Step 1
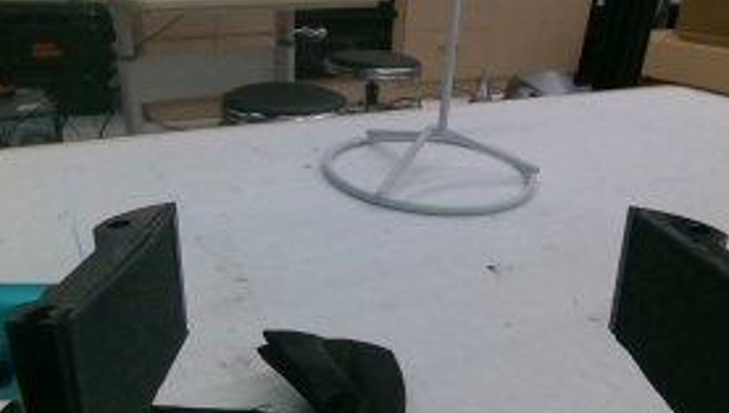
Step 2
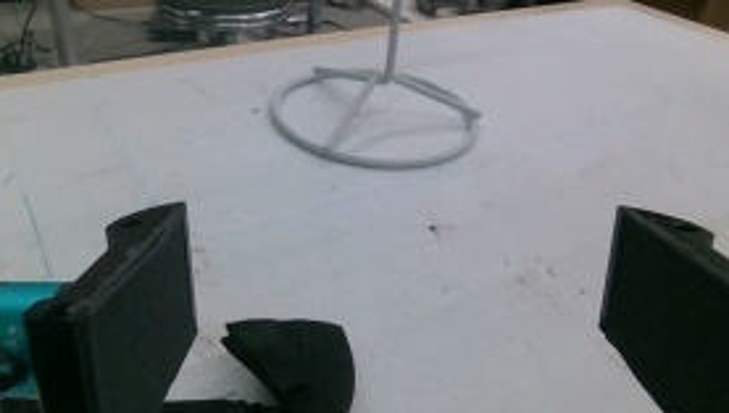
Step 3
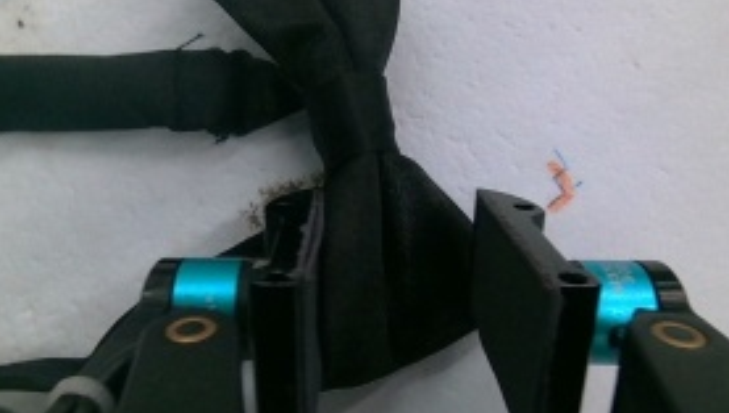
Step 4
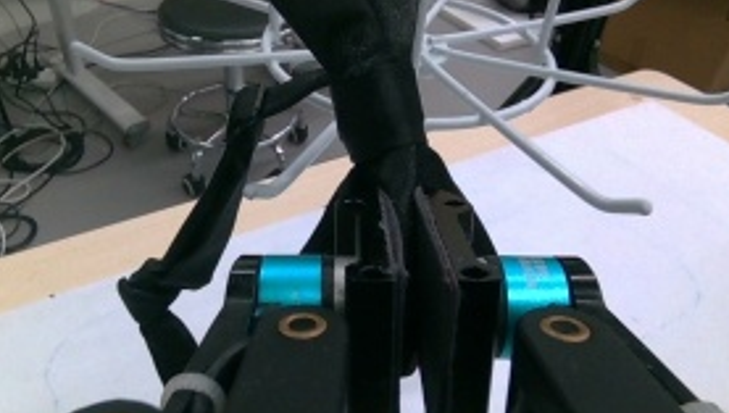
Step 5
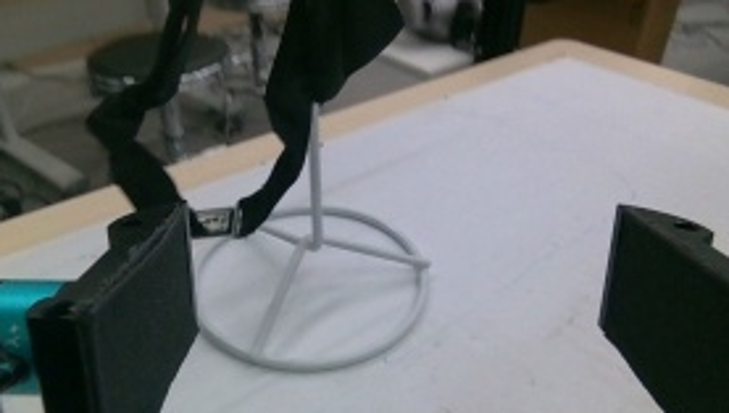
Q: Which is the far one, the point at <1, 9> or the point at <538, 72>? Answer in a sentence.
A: Of the point at <1, 9> and the point at <538, 72>, the more distant from the viewpoint is the point at <1, 9>.
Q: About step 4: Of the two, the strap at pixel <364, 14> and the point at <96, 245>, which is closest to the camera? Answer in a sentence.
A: For the strap at pixel <364, 14> versus the point at <96, 245>, closer to the camera is the strap at pixel <364, 14>.
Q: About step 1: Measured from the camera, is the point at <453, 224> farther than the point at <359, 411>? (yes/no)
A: yes
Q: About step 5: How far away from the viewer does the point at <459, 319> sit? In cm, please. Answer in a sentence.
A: The camera is separated from the point at <459, 319> by 30.9 cm.
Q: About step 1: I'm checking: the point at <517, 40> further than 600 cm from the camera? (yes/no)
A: no
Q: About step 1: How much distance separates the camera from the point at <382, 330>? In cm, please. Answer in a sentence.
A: The point at <382, 330> sits 22.3 cm from the camera.
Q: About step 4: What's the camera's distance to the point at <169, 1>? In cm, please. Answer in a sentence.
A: The estimated depth of the point at <169, 1> from the camera is 126.3 cm.
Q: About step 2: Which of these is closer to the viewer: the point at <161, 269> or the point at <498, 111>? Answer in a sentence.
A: In the depth comparison of the point at <161, 269> and the point at <498, 111>, the closer one is the point at <161, 269>.
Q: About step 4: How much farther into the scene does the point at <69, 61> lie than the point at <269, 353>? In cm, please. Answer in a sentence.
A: Relative to the point at <269, 353>, the point at <69, 61> is further back by 162.5 cm.
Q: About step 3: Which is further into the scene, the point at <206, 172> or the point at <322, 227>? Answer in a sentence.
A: Of the point at <206, 172> and the point at <322, 227>, the one with the larger depth is the point at <206, 172>.
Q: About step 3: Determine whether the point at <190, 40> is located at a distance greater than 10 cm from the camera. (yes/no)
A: yes
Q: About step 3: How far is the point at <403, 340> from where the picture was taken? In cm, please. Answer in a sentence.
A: The point at <403, 340> is at a depth of 9.3 cm.
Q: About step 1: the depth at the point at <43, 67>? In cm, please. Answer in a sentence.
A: Along the camera's viewing axis, the point at <43, 67> is 247.2 cm out.
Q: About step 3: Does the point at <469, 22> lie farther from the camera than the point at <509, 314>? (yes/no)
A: yes
